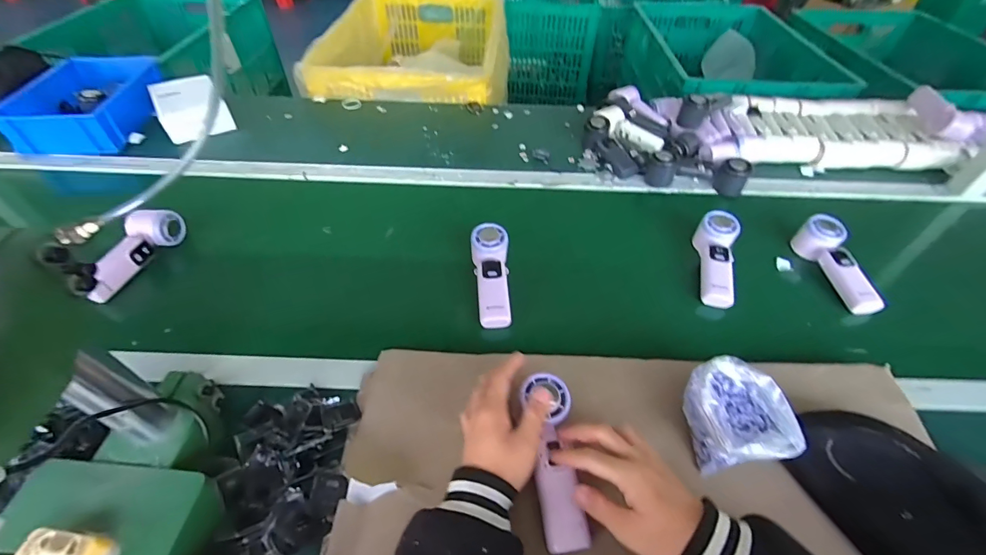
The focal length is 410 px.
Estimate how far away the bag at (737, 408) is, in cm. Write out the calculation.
Opposite edges: (724, 355), (751, 462)
Actual size ≈ 12.0 cm
Apparent size = sqrt((751 - 724)^2 + (462 - 355)^2) = 110 px
Depth = focal length * actual size / apparent size = 410 * 12.0 / 110 = 44.7 cm
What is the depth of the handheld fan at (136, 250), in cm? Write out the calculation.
Opposite edges: (86, 298), (183, 219)
Actual size ≈ 18.9 cm
Apparent size = sqrt((183 - 86)^2 + (298 - 219)^2) = 125 px
Depth = focal length * actual size / apparent size = 410 * 18.9 / 125 = 62.0 cm
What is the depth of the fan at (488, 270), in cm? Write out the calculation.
Opposite edges: (488, 222), (493, 329)
Actual size ≈ 15.9 cm
Apparent size = sqrt((493 - 488)^2 + (329 - 222)^2) = 107 px
Depth = focal length * actual size / apparent size = 410 * 15.9 / 107 = 60.9 cm
